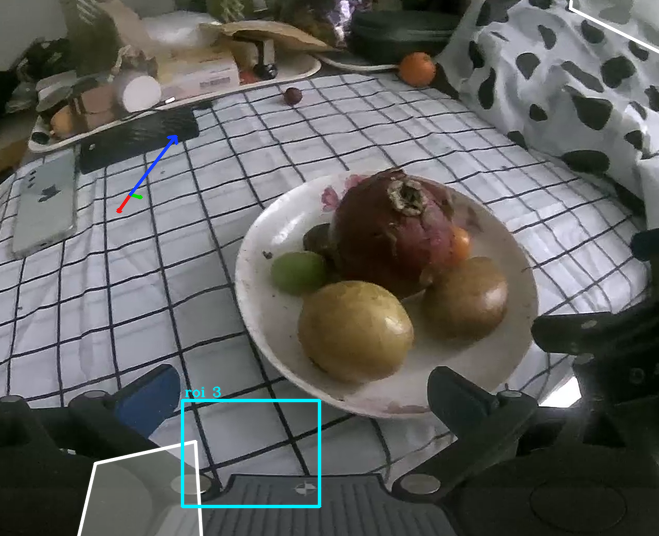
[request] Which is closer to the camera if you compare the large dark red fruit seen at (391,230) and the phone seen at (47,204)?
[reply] large dark red fruit
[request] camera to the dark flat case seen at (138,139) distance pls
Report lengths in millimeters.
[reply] 385
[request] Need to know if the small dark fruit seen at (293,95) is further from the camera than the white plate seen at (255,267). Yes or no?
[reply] yes
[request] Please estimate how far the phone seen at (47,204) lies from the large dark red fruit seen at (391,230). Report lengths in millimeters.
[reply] 336
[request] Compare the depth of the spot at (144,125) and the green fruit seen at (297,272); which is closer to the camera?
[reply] green fruit seen at (297,272)
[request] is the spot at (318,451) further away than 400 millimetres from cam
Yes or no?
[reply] no
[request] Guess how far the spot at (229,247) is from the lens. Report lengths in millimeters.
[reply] 288
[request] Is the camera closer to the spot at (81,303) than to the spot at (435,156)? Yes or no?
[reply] yes
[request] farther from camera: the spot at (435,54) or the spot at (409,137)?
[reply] spot at (435,54)
